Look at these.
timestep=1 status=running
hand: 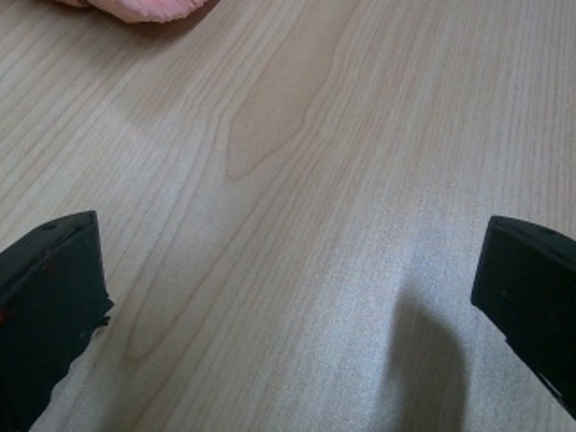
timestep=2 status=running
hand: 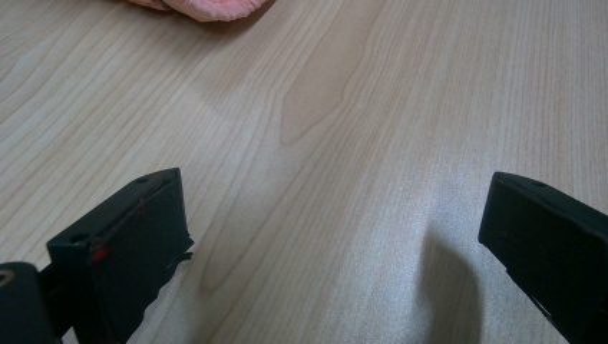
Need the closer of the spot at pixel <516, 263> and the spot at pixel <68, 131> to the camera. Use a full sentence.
Checking the spot at pixel <516, 263> against the spot at pixel <68, 131>, the one with less depth is the spot at pixel <516, 263>.
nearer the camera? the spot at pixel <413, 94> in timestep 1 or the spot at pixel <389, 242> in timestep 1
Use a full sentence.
Of the spot at pixel <413, 94> in timestep 1 and the spot at pixel <389, 242> in timestep 1, the shallower in depth is the spot at pixel <389, 242> in timestep 1.
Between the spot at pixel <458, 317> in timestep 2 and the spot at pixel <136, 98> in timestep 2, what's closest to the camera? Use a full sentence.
Measured from the camera, the closer of the spot at pixel <458, 317> in timestep 2 and the spot at pixel <136, 98> in timestep 2 is the spot at pixel <458, 317> in timestep 2.
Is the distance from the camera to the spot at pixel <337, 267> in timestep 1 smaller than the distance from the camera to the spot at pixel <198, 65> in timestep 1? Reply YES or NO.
YES.
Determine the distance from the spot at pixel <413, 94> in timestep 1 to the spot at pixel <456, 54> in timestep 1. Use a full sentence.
A straight line from the spot at pixel <413, 94> in timestep 1 to the spot at pixel <456, 54> in timestep 1 would be 0.032 m long.
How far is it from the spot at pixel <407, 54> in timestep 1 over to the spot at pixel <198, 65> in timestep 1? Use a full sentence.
The actual distance between the spot at pixel <407, 54> in timestep 1 and the spot at pixel <198, 65> in timestep 1 is close to 0.083 m.
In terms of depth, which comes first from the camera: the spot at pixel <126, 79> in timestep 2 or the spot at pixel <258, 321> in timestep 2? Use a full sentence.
Measured from the camera, the closer of the spot at pixel <126, 79> in timestep 2 and the spot at pixel <258, 321> in timestep 2 is the spot at pixel <258, 321> in timestep 2.
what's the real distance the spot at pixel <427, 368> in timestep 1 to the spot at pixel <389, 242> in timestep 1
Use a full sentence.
Measured in 3D, the distance from the spot at pixel <427, 368> in timestep 1 to the spot at pixel <389, 242> in timestep 1 is 0.035 m.
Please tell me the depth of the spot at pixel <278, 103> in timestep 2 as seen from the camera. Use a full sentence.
The spot at pixel <278, 103> in timestep 2 has a depth from the camera of 0.133 m.
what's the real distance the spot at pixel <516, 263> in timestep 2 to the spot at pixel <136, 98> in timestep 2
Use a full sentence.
Measured point to point, the spot at pixel <516, 263> in timestep 2 and the spot at pixel <136, 98> in timestep 2 are 0.147 m apart.
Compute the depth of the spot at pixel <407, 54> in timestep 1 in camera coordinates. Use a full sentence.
From the lens, the spot at pixel <407, 54> in timestep 1 is about 0.161 m away.
